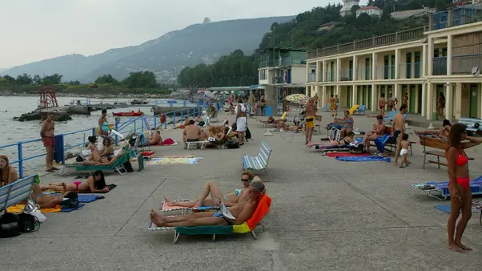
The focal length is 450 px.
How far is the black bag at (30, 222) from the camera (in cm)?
640.2
